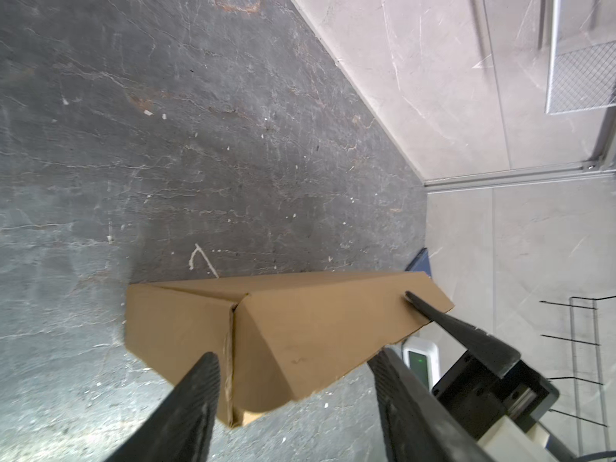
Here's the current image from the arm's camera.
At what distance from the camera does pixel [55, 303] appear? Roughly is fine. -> 187 mm
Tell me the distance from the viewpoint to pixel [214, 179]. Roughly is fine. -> 284 mm
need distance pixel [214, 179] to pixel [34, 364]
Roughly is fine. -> 197 mm
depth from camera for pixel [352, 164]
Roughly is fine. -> 517 mm
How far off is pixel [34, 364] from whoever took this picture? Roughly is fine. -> 180 mm
